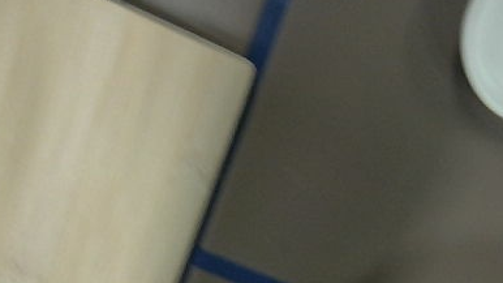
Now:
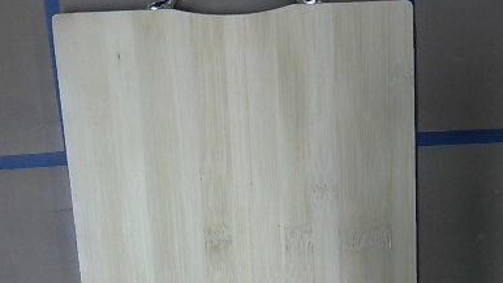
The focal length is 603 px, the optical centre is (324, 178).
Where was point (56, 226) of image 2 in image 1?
out of view
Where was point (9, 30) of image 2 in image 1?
out of view
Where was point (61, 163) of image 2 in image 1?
out of view
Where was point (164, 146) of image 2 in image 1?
out of view
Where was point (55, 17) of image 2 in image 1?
out of view
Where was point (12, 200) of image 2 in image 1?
out of view
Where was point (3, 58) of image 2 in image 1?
out of view
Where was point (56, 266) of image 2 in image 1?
out of view
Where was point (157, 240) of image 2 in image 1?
out of view
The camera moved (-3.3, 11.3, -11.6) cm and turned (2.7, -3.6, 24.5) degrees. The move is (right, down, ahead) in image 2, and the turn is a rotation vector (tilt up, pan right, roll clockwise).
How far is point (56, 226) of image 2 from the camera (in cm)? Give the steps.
Same point in image 1: out of view, so can't triangulate
Depth by eye ≈ 43.8 cm
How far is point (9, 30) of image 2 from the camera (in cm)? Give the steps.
Same point in image 1: out of view, so can't triangulate
Depth by eye ≈ 41.2 cm
